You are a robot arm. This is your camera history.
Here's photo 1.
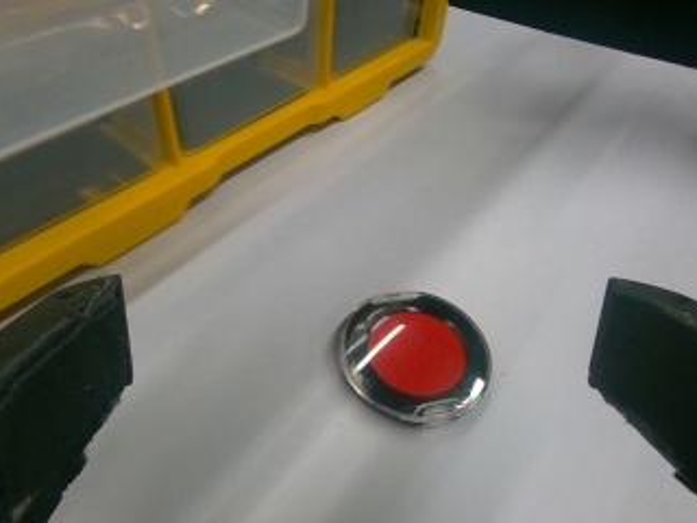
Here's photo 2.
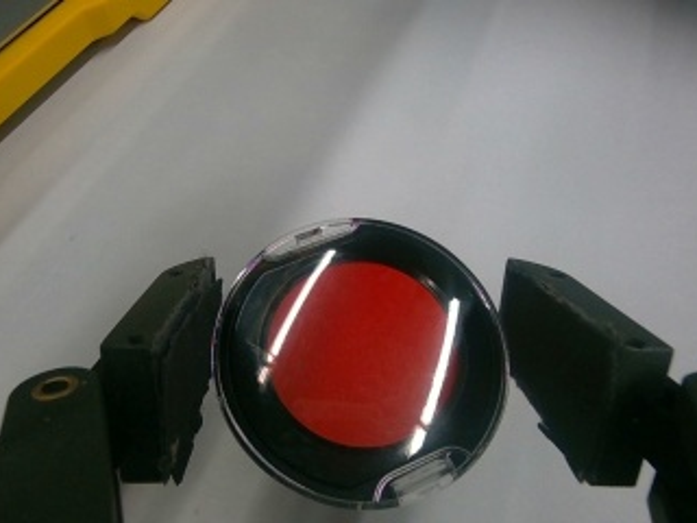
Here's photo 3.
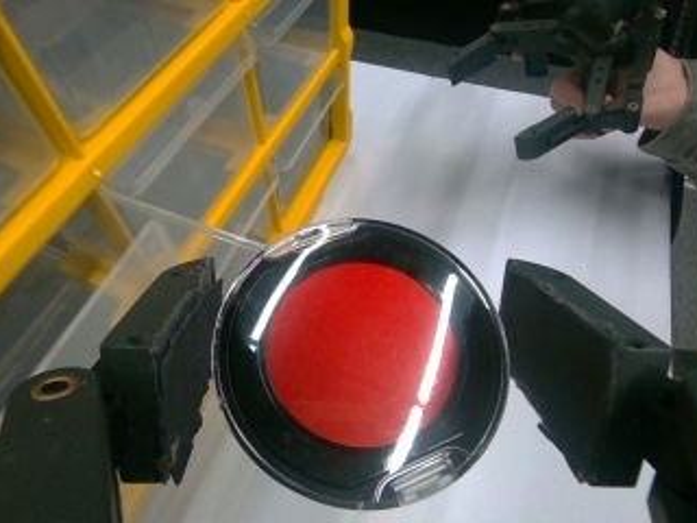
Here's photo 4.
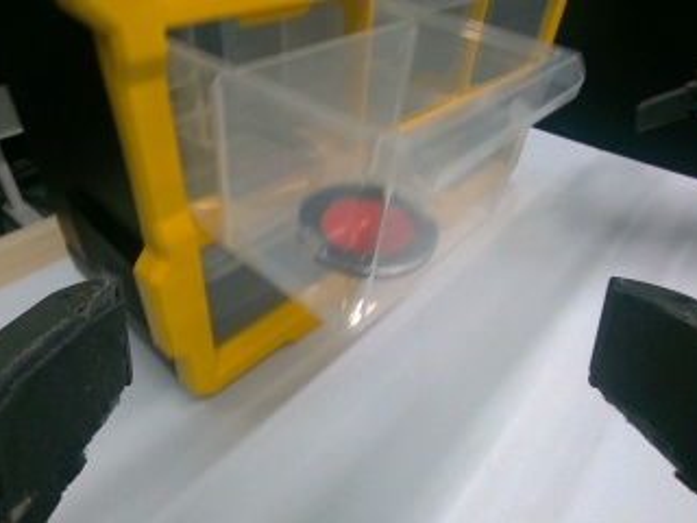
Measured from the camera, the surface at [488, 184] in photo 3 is 45.6 cm away.
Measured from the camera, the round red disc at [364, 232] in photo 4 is 15.1 cm away.
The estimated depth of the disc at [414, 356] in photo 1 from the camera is 19.4 cm.
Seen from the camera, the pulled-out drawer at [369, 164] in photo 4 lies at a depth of 13.6 cm.
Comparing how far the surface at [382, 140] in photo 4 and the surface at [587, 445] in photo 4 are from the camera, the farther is the surface at [587, 445] in photo 4.
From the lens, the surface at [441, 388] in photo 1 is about 18.5 cm away.
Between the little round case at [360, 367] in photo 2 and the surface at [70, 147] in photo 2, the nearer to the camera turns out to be the little round case at [360, 367] in photo 2.
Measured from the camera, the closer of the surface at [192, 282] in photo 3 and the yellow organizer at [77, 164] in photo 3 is the surface at [192, 282] in photo 3.
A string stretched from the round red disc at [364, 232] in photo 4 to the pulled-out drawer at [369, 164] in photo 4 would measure 2.4 cm.
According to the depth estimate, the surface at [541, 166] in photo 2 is 20.2 cm from the camera.
